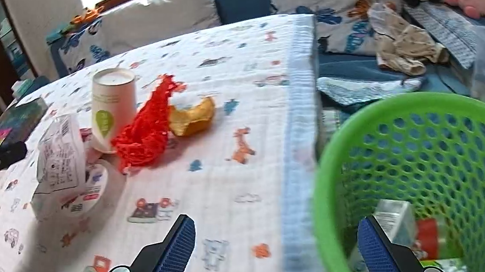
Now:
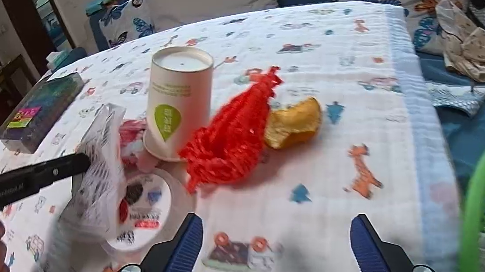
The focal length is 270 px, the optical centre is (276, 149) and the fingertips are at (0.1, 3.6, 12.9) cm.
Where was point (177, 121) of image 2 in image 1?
[111, 122]
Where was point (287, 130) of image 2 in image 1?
[188, 122]
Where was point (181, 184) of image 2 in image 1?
[116, 168]
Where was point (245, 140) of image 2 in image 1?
[153, 128]
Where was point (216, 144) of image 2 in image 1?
[135, 135]
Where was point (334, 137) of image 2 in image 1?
[226, 124]
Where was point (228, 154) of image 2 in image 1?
[143, 141]
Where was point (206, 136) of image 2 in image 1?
[129, 130]
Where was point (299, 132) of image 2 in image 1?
[196, 122]
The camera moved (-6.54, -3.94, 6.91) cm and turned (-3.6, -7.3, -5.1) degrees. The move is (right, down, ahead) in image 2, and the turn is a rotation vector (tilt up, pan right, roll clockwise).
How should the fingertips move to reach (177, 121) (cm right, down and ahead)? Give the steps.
Match in image 1: (111, 122)
Lens distortion: too large to triangulate
Depth ≈ 20.8 cm
Right of the camera ≈ -8.1 cm
Down from the camera ≈ -2.3 cm
From the fingertips = (right, down, depth) - fingertips = (-8.1, -2.3, 20.8) - (0.1, 3.6, 12.9) = (-8.2, -5.9, 7.9) cm
Between the fingers? no
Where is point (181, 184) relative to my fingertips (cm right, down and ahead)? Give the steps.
Match in image 1: (116, 168)
Lens distortion: large, but it mostly cancels out here
Without the rotation = (116, 168) rotated by (3.6, 7.3, 5.1) degrees = (159, 138)
Disparity in y = 138 - 184 = -46 px
Pixels from centre = 138 - 149 = -11 px
Depth = (focal length × move down - pixels from centre × move ahead) / disparity = (270 × (-3.94) - (-11) × 6.91) / (-46) = (-1063.8 - (-76.01)) / (-46) = -987.79 / (-46) = 21.5 cm
Right of the camera ≈ -7.9 cm
Down from the camera ≈ 2.9 cm
From the fingertips = (right, down, depth) - fingertips = (-7.9, 2.9, 21.5) - (0.1, 3.6, 12.9) = (-8.0, -0.7, 8.6) cm
Between the fingers? no
